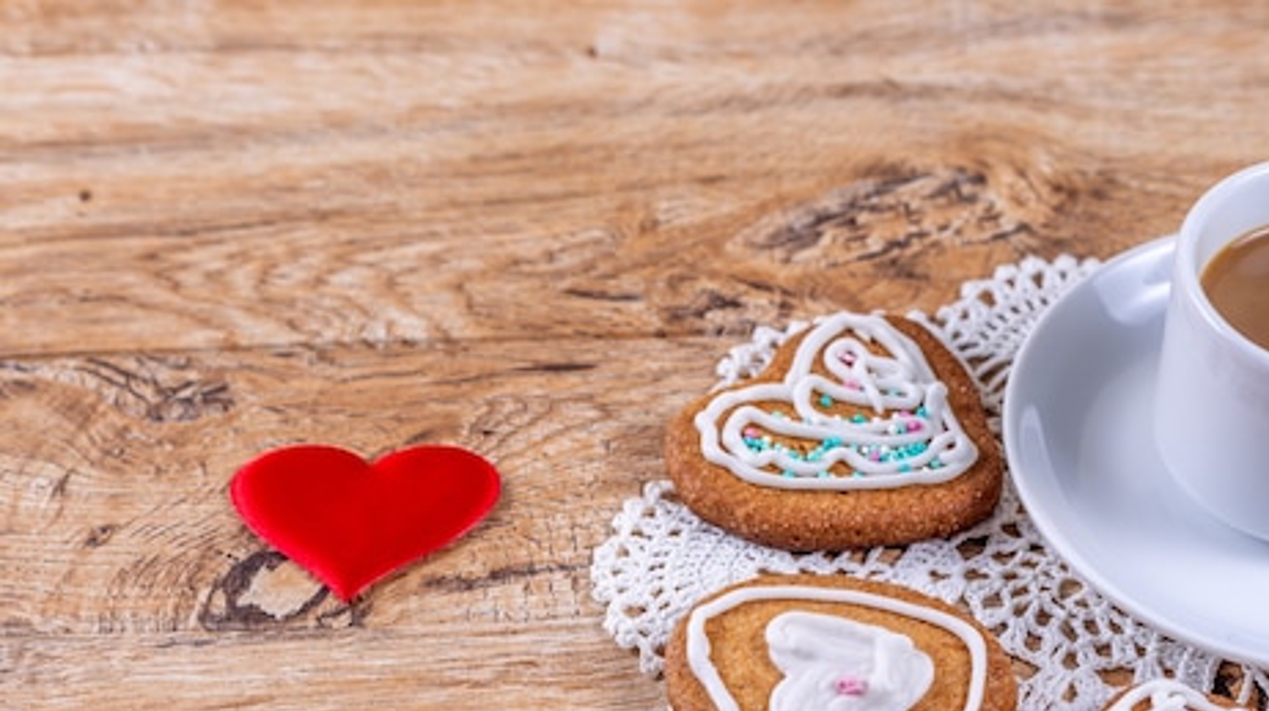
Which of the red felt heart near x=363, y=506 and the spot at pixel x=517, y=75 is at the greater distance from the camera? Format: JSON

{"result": "spot at pixel x=517, y=75"}

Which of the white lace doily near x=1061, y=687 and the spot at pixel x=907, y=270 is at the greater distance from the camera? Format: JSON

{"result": "spot at pixel x=907, y=270"}

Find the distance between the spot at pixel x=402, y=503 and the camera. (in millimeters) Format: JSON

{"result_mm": 620}

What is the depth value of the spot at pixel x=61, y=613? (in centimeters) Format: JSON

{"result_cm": 60.3}

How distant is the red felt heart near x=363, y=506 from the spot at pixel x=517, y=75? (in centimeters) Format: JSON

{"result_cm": 16.1}

